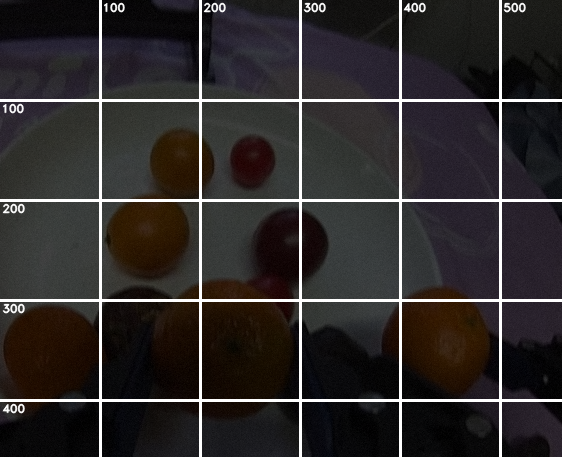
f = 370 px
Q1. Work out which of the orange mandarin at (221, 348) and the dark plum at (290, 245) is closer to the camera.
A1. orange mandarin

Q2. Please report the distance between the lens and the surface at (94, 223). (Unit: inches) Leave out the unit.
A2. 7.2

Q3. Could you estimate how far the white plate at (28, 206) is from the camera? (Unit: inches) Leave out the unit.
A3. 6.5

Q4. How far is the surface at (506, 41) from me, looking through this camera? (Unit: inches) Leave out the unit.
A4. 40.8

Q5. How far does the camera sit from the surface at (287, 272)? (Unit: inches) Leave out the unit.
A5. 7.0

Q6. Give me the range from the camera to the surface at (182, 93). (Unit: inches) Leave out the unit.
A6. 9.5

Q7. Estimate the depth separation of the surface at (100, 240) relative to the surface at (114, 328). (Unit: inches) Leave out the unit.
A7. 1.9

